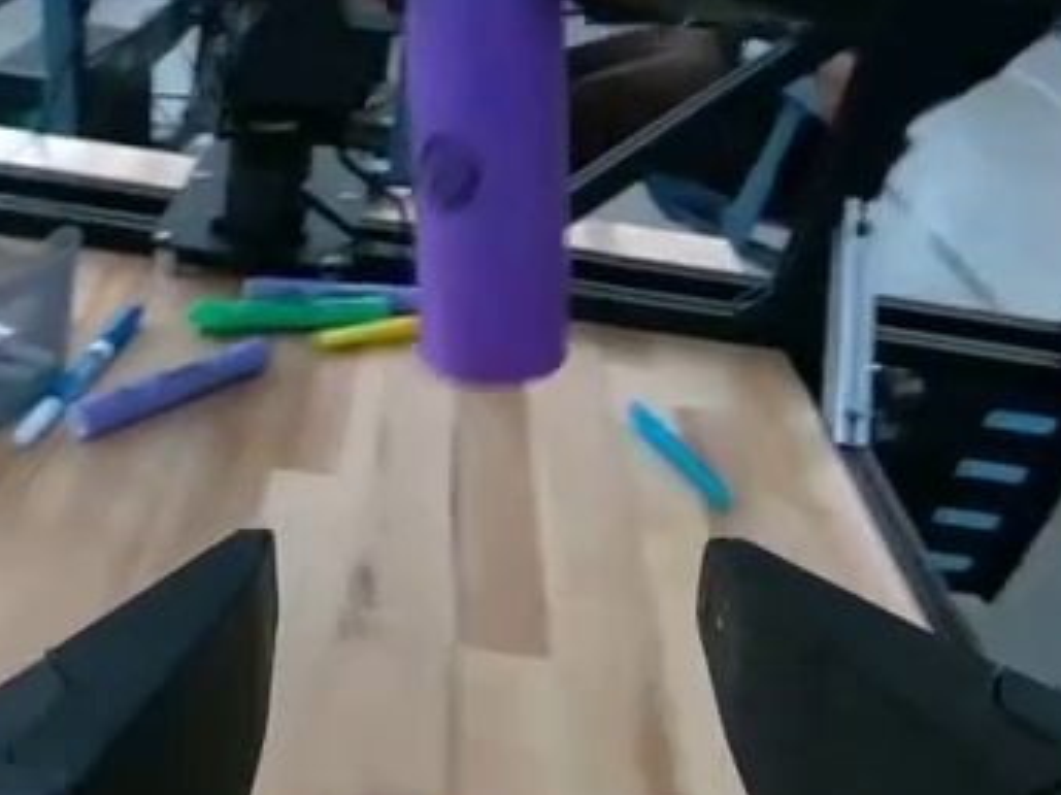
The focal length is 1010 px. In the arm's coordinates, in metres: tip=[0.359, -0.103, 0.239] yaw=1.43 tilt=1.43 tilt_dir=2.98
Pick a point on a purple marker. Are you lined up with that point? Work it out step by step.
Purple marker: at (484, 112)
Spot straight below the gripper: below the image
Gap right in the image ≈ -0.012 m
Gap up in the image ≈ 0.020 m
Image right, in the arm's axes = (cos(yaw), sin(yaw)) = (cos(1.43), sin(1.43)) = (0.140, 0.990)
Image up, in the arm's axes = (-sin(yaw), cos(yaw)) = (-0.990, 0.140)
Move = gap right × image right + gap up × image up = -0.012 × (0.140, 0.990) + 0.020 × (-0.990, 0.140) = (-0.021, -0.009) m
Target = tip + move = (0.359, -0.103) + (-0.021, -0.009) = (0.338, -0.112) m
Length of the move = √((-0.021)² + (-0.009)²) = 0.023 m
Lined up (within 0.02 m)? 0.023 ≥ 0.02, so no
